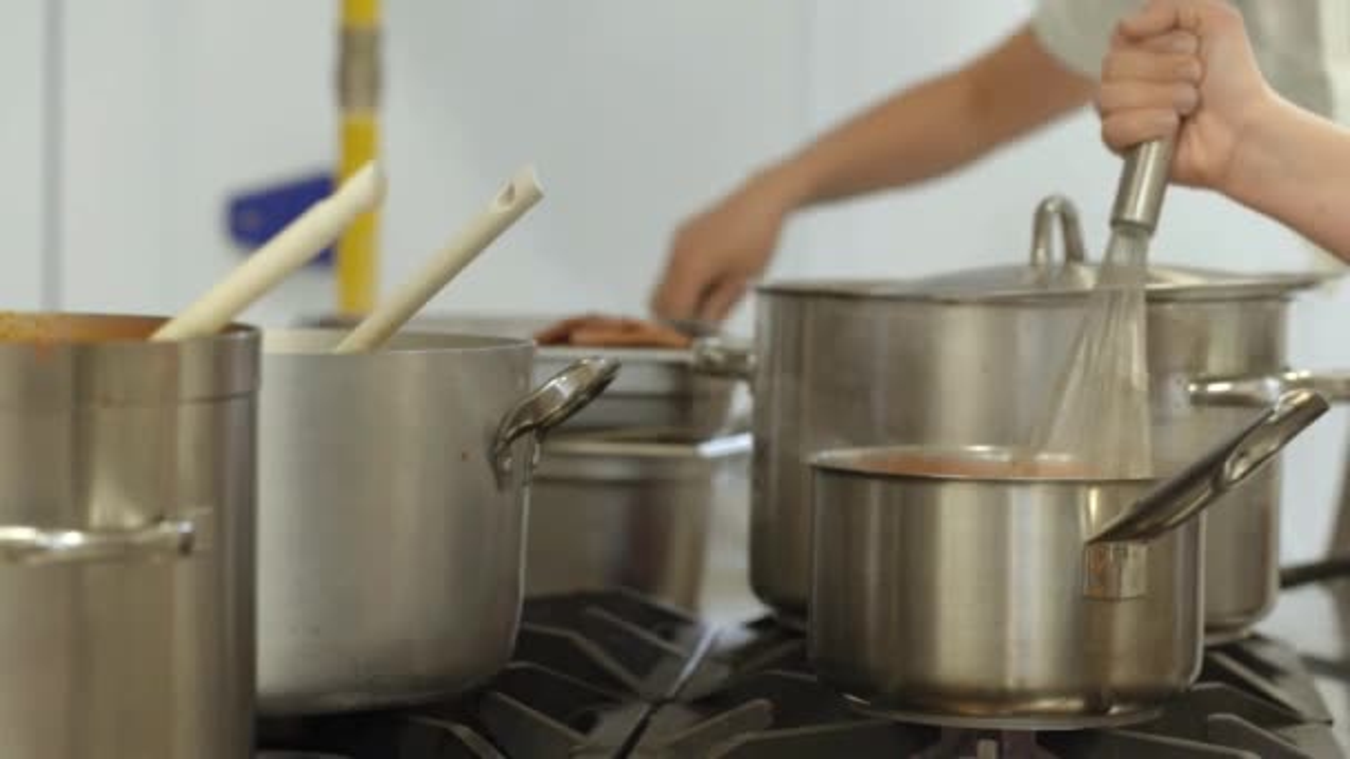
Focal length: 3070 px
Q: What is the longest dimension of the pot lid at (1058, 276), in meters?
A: Around 0.364 m, longest side.
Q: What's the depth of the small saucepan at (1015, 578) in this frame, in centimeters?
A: Around 163.6 cm.
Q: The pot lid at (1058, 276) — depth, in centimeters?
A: Roughly 194.5 cm.
